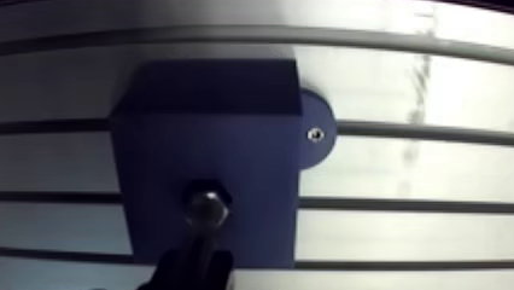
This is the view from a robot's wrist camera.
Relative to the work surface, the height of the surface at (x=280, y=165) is 0.069 metres.
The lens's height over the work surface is 0.225 metres.
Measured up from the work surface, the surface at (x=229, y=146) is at 0.069 metres.
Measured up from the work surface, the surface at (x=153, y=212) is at 0.071 metres.
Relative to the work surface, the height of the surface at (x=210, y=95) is 0.050 metres.
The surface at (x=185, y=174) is 0.069 metres above the work surface.
